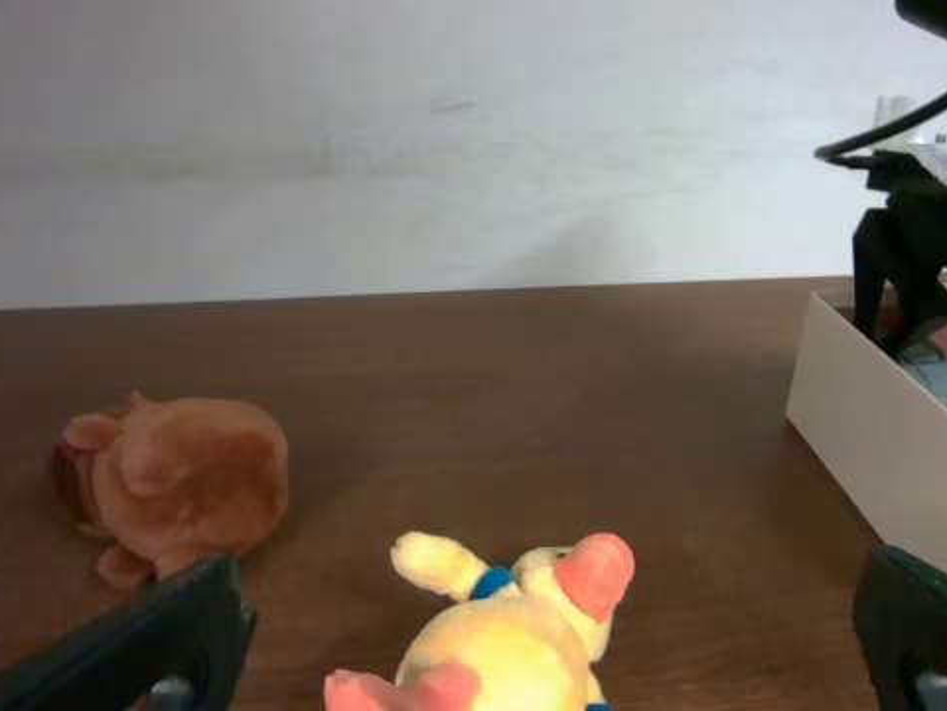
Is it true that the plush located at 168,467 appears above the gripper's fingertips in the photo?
yes
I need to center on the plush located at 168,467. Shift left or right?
left
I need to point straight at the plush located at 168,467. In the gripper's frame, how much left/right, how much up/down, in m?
0.175 m to the left, 0.098 m down
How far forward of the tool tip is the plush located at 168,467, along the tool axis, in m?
around 0.164 m
